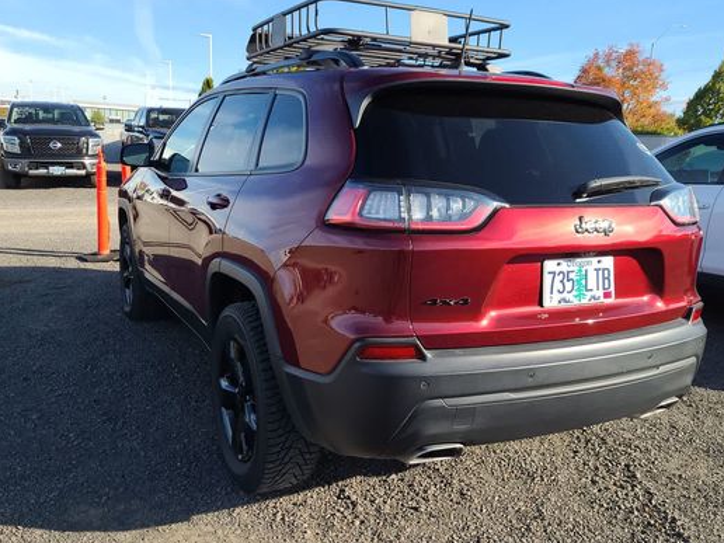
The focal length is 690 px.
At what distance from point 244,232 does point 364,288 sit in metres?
0.84

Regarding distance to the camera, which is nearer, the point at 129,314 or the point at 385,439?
the point at 385,439

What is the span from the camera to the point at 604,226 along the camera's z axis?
2.49 m

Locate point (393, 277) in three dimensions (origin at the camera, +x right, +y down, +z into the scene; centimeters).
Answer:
(10, 2, 221)

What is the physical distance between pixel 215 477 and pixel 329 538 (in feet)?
2.31

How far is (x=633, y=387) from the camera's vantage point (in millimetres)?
2573

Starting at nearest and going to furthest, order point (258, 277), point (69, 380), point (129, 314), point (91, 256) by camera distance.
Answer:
point (258, 277)
point (69, 380)
point (129, 314)
point (91, 256)

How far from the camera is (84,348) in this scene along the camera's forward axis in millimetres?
4832

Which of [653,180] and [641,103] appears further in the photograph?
[641,103]

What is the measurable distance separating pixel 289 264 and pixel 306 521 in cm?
108

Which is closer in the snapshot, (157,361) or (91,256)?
(157,361)

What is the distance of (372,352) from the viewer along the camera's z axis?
7.32 ft

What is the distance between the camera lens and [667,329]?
2706 millimetres

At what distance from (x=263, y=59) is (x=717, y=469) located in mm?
3567

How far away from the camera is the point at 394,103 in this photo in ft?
8.17

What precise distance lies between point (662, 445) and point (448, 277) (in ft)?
6.40

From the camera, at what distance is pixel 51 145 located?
1588 cm

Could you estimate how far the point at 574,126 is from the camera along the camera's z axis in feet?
9.06

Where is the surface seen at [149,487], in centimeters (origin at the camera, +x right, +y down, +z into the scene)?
(-93, 94, 303)

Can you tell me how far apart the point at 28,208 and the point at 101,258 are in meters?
6.22

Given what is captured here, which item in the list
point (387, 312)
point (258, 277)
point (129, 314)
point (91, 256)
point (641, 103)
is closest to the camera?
point (387, 312)

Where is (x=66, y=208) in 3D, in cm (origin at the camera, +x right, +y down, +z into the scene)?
(-557, -119, 1325)

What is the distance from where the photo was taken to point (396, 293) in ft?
7.30
